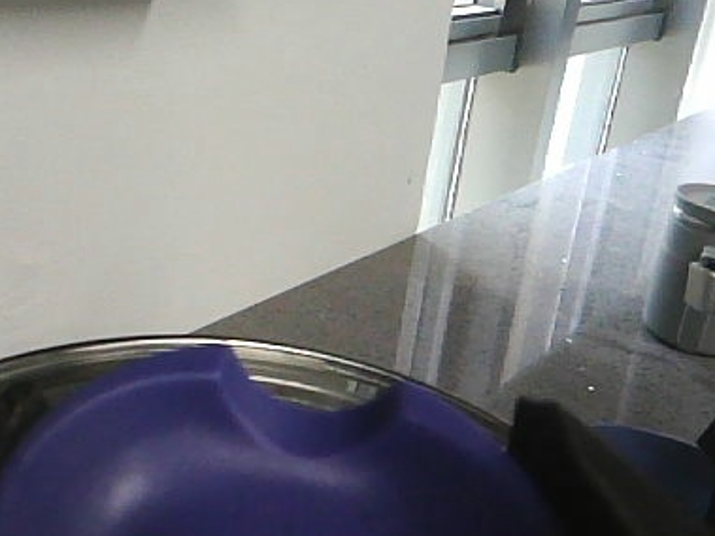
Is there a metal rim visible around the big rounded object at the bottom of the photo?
Yes, a shiny metal rim curves around behind it.
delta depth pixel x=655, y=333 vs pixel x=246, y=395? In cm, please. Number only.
71.2
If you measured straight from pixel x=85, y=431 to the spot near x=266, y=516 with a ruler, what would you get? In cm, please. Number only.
2.0
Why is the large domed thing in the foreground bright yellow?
It's purple, not yellow.
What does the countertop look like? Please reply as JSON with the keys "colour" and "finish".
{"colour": "grey", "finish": "glossy"}
